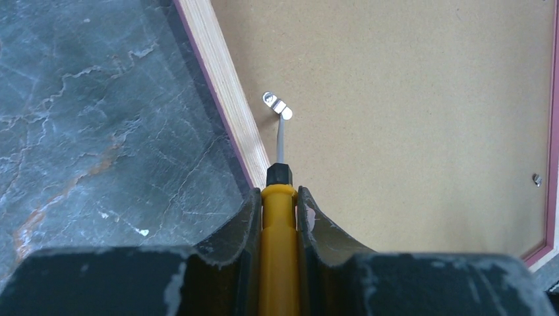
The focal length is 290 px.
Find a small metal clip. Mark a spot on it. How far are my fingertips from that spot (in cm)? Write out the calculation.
Where the fingertips would meet: at (280, 194), depth ~ 14.9 cm
Small metal clip: at (272, 101), depth ~ 18.2 cm
Forward = object depth - fingertip depth = 18.2 - 14.9 = 3.3 cm
Right of the fingertips ~ -0.5 cm
Down from the fingertips ~ -5.5 cm
Total distance = sqrt(forward**2 + right**2 + down**2) = sqrt(3.3**2 + (-0.5)**2 + (-5.5)**2) = 6.4 cm
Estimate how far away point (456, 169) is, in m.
0.267
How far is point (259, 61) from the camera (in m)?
0.174
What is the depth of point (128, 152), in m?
0.165
